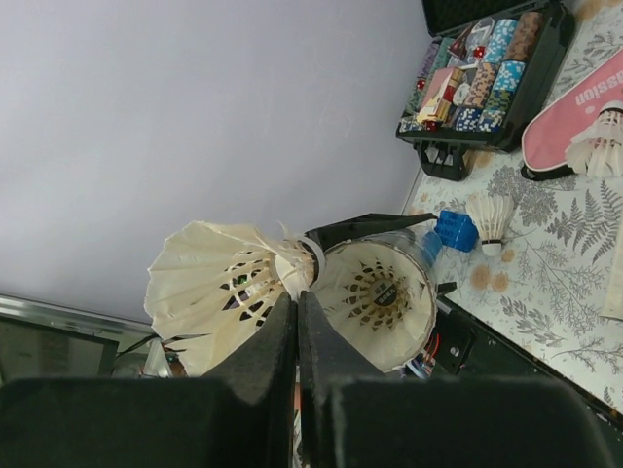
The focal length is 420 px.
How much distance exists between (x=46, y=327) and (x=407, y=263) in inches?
27.51

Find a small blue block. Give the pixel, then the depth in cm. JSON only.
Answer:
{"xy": [455, 231], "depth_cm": 66.6}

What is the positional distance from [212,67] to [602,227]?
678 mm

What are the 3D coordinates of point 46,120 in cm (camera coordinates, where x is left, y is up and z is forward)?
(47.7, 20.4, 74.0)

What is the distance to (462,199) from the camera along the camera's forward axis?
72.6cm

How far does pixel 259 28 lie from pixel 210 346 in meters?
0.759

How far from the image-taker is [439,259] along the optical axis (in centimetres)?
73.9

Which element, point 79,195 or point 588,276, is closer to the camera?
point 588,276

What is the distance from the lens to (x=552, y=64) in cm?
60.2

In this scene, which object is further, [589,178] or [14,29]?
[14,29]

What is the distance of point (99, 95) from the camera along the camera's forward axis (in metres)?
0.753

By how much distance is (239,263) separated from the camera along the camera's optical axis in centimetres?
18.6

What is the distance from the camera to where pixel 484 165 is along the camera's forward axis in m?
0.701

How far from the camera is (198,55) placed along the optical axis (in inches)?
30.76

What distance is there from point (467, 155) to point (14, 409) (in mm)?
783

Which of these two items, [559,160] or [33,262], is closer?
[559,160]

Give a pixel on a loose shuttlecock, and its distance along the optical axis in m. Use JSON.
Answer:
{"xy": [491, 216], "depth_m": 0.602}

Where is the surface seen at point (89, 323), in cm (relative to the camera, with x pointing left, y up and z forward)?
(45.1, -18.0, 83.4)

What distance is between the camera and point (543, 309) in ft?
1.729

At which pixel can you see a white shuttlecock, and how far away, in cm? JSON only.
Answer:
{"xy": [216, 284], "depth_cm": 18.7}
